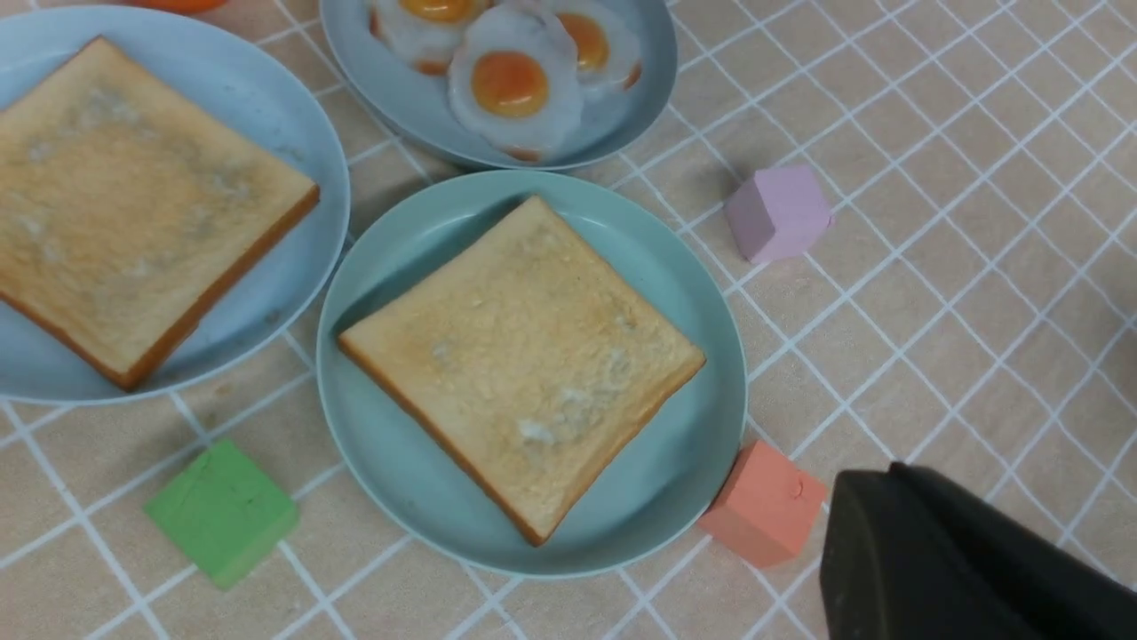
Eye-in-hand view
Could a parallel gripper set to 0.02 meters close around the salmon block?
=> No
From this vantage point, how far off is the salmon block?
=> ~0.320 meters
